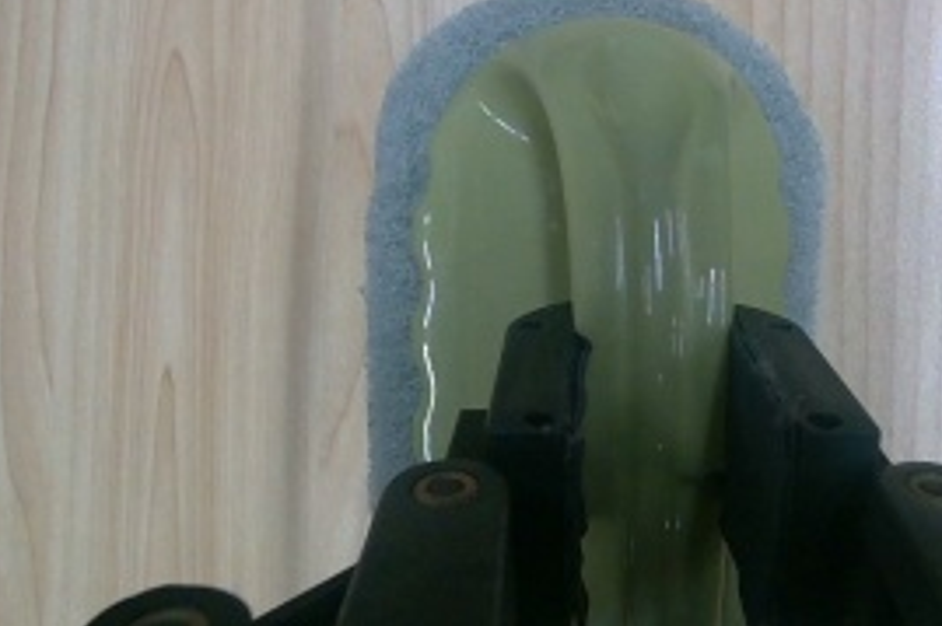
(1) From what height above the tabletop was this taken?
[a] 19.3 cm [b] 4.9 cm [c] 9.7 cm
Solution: [a] 19.3 cm
